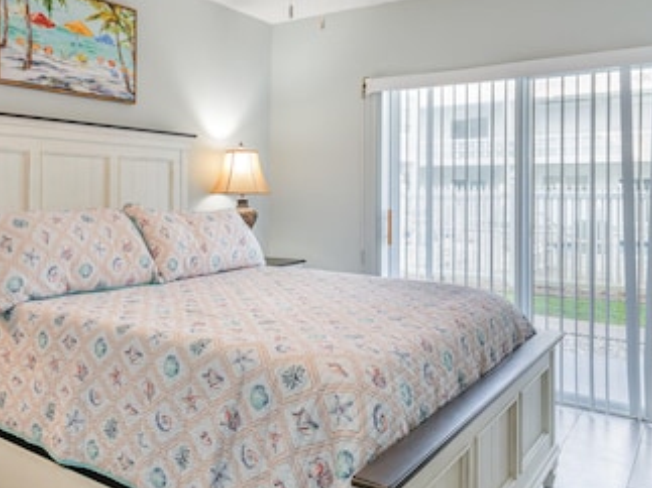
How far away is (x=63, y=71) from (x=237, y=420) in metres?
2.36

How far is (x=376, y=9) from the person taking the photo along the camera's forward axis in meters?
4.26

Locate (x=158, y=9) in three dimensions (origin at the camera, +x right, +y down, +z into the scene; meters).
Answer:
(-1.08, -1.50, 3.67)

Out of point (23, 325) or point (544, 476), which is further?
point (544, 476)

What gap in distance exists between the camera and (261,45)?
181 inches

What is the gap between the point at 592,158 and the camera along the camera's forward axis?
12.1 ft

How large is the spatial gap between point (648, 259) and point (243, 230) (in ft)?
7.41

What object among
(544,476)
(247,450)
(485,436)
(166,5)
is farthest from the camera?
(166,5)

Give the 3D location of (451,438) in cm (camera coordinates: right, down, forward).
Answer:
(32, 50, 171)

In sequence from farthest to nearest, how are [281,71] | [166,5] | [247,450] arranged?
1. [281,71]
2. [166,5]
3. [247,450]

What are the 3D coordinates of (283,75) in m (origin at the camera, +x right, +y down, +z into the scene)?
(-0.35, -1.33, 4.68)

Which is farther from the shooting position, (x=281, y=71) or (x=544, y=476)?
(x=281, y=71)

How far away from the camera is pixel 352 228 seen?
4501 millimetres

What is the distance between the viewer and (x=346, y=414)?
1.50 meters

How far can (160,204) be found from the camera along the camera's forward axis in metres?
3.72

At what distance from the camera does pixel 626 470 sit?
3.05 meters

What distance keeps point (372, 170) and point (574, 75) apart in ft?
4.58

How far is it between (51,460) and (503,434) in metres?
1.54

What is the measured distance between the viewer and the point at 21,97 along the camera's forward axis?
2.93 m

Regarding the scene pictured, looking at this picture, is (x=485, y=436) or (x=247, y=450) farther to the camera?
(x=485, y=436)

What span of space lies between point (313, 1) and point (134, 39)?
4.41 ft

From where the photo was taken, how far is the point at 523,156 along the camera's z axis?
3888 millimetres

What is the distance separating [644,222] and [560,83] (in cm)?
92
